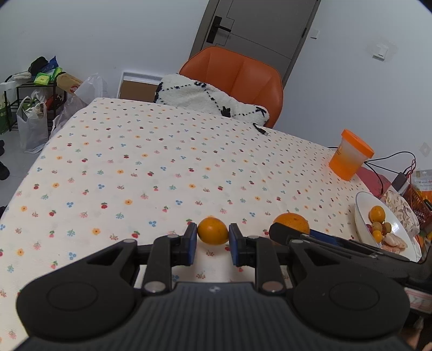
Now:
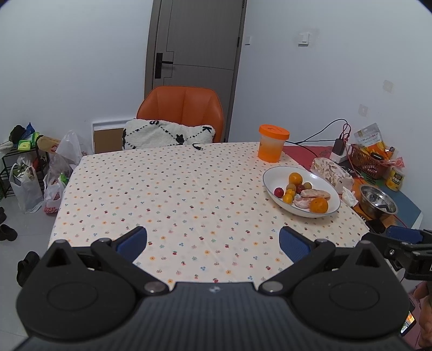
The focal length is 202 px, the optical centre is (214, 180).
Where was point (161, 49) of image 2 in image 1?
[221, 13]
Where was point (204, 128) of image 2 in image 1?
[257, 109]
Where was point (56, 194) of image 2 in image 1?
hidden
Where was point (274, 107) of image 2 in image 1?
[328, 112]
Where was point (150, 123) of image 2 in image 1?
[195, 83]
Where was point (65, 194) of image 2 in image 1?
[46, 148]
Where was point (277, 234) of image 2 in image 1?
hidden
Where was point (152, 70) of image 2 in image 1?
[205, 31]
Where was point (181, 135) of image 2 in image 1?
[228, 109]
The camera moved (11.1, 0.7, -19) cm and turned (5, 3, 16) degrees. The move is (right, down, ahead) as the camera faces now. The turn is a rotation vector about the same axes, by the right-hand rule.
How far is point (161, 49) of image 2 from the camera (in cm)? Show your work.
In image 1: (221, 13)
Lens distortion: too large to triangulate
Depth by eye: about 141.6 cm
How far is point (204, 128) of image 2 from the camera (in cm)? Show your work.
In image 1: (257, 109)
Lens distortion: too large to triangulate
Depth by eye: about 100.5 cm
